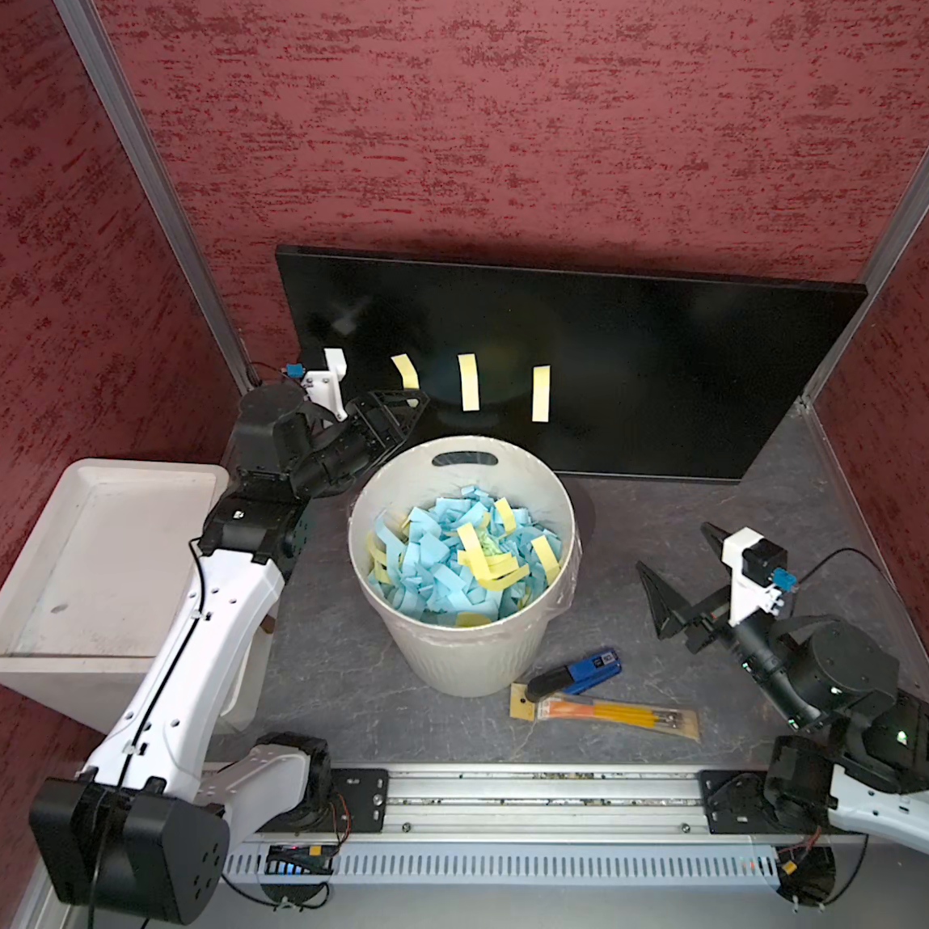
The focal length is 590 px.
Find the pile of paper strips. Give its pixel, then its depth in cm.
(469, 557), 71.5 cm
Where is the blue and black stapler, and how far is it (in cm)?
(580, 676), 86.6 cm
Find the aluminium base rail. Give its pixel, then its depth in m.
(611, 802), 0.766 m
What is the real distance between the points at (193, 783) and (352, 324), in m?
0.482
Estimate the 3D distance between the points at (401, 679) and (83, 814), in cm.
47.6
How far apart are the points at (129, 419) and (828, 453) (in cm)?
126.7
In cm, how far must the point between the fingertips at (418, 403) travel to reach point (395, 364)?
5.4
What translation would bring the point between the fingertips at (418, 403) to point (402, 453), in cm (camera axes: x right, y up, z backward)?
-2.5, -6.2, -3.0
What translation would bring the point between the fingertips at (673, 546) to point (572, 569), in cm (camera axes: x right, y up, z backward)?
-11.0, -3.0, -2.2
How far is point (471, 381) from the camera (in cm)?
71.1
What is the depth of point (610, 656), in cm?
84.1
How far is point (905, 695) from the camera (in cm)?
52.4
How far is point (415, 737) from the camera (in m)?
0.809
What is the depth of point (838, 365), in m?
1.182
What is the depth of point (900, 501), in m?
0.999
